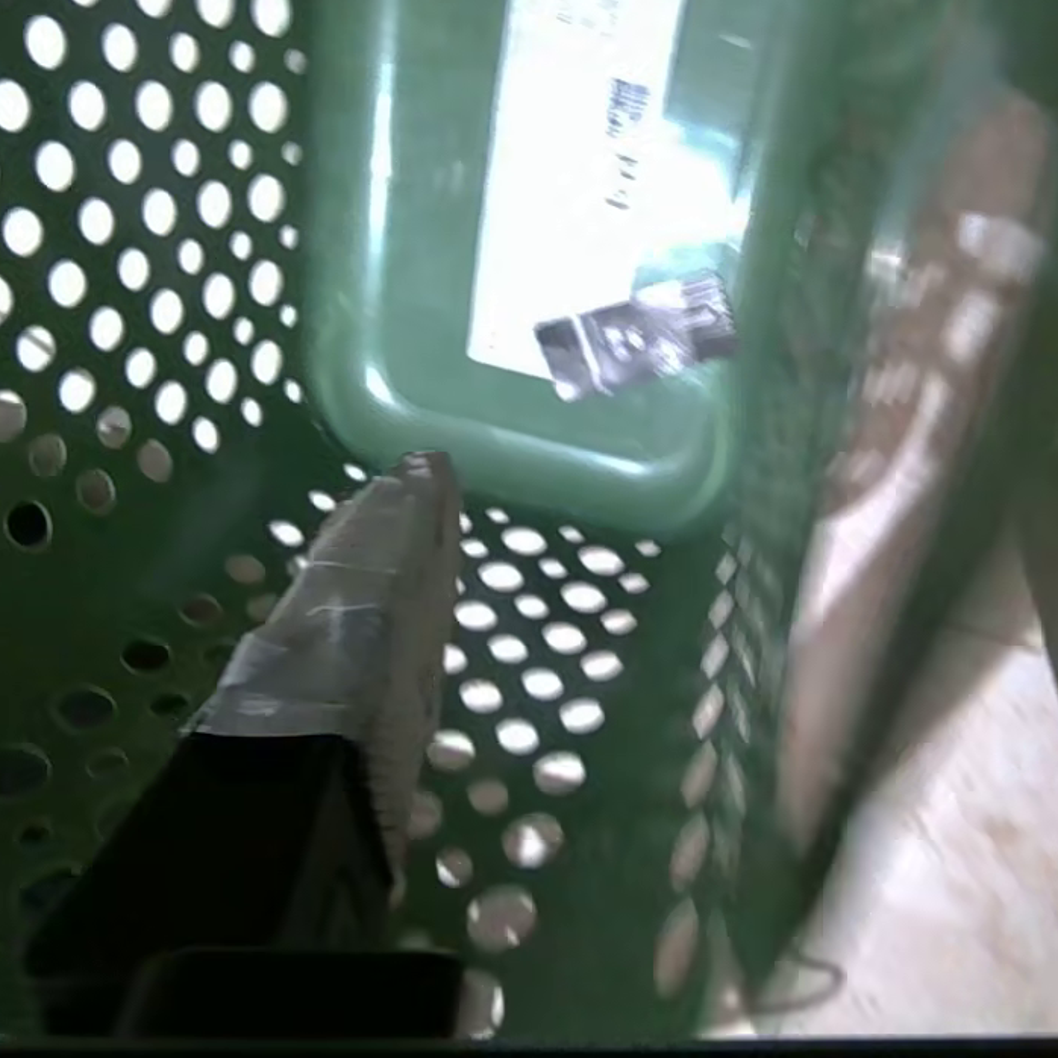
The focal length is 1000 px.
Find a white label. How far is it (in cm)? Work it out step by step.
Location: (588, 14)
Edge pixels: (490, 154), (642, 177)
Size in the image = sqrt((642 - 490)**2 + (177 - 154)**2) = 154 px
True size ~ 6.4 cm
Depth = focal length * true size / size in the image = 1000 * 6.4 / 154 = 41.6 cm
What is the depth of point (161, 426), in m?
0.309
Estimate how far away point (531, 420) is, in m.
0.459
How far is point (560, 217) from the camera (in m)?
0.424
